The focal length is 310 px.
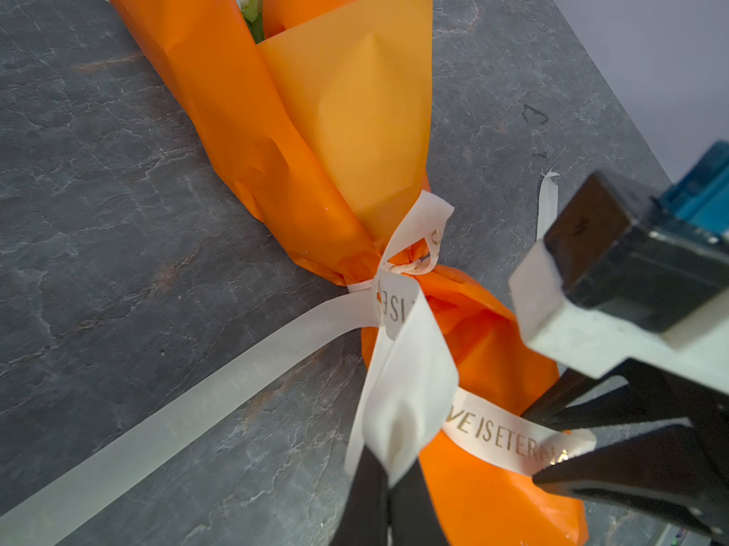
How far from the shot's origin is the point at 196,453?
0.189 m

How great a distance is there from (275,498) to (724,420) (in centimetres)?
21.4

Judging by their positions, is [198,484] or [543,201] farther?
[543,201]

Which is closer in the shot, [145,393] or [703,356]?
[703,356]

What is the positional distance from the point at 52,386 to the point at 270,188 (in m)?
0.158

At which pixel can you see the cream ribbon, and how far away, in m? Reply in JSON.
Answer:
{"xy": [203, 402], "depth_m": 0.198}

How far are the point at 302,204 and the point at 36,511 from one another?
0.648ft

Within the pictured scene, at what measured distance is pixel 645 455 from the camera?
0.359ft

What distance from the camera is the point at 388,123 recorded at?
7.20 inches

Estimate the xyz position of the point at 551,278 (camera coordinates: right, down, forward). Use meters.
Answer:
(0.051, 0.001, 0.081)

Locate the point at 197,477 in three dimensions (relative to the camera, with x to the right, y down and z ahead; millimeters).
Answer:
(-96, 111, 186)

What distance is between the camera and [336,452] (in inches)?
8.28

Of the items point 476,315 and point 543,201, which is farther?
point 543,201

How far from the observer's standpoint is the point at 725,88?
0.437 meters

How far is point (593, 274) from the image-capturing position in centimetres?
6.9

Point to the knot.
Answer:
(404, 268)

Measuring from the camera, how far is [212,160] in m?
0.212

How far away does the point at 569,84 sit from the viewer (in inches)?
17.91

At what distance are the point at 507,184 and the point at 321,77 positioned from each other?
0.803 feet
